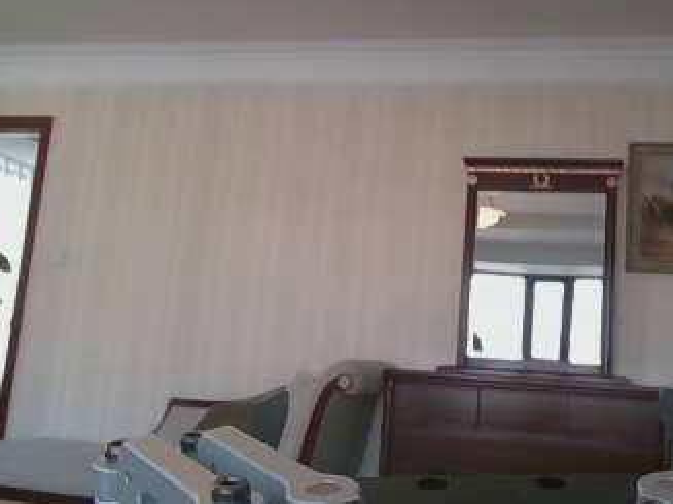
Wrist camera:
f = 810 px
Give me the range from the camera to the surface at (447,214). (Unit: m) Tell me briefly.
Close to 3.88 m.
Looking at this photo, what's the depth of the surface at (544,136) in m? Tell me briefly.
Its depth is about 3.79 m.
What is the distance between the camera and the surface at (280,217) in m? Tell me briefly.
Maybe 4.13 m.
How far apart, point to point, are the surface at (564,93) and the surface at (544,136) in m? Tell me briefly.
About 0.23 m, straight-line.
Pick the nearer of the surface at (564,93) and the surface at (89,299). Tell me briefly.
The surface at (564,93).
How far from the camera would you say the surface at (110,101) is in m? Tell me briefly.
About 4.52 m.
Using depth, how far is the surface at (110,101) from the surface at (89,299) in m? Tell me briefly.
approx 1.07 m
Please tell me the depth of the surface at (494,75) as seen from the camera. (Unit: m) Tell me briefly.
Roughly 3.90 m from the viewpoint.
